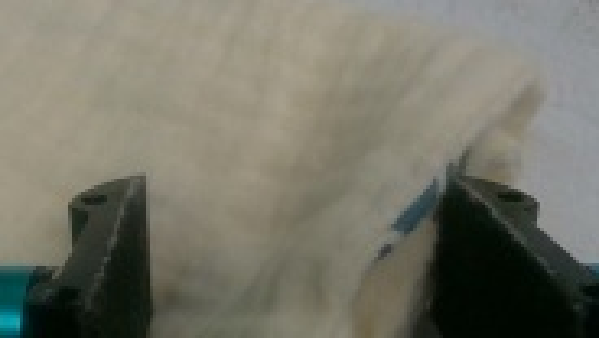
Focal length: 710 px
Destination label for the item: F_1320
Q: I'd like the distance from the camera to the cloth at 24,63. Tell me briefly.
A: About 11.1 centimeters from the camera.
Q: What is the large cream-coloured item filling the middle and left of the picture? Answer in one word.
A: Cloth
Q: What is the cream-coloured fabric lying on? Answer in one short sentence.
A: It is lying on a pale, greyish surface.
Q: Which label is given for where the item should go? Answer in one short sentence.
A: The item should go to F_1320.
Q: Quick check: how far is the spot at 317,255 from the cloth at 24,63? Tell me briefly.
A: Roughly 6.1 centimeters in a straight line.
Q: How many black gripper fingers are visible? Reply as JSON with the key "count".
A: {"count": 2}
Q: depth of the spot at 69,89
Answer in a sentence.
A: It's roughly 10.7 centimeters from the lens.
